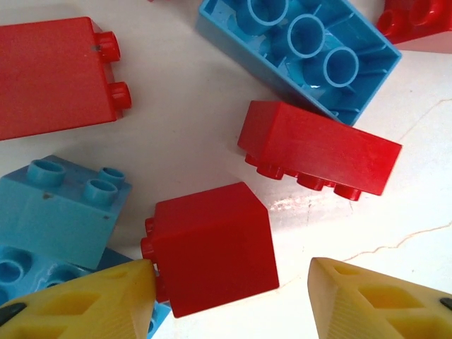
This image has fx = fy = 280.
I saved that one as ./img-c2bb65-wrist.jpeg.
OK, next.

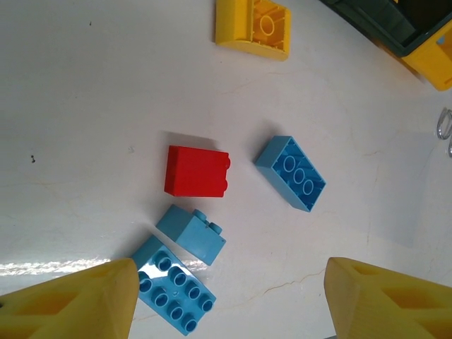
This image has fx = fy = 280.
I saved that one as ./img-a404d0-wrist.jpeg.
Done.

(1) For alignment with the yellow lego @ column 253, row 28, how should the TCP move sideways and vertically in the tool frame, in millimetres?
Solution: Right 16 millimeters and up 77 millimeters.
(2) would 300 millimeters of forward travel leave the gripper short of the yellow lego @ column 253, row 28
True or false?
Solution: False.
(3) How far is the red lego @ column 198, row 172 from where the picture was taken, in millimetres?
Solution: Around 181 millimeters.
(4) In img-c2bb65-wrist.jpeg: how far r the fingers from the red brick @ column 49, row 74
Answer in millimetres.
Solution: Around 85 millimeters.
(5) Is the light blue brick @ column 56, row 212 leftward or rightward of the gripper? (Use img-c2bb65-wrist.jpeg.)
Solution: Left.
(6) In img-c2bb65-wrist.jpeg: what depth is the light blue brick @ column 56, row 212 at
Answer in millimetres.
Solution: Around 77 millimeters.
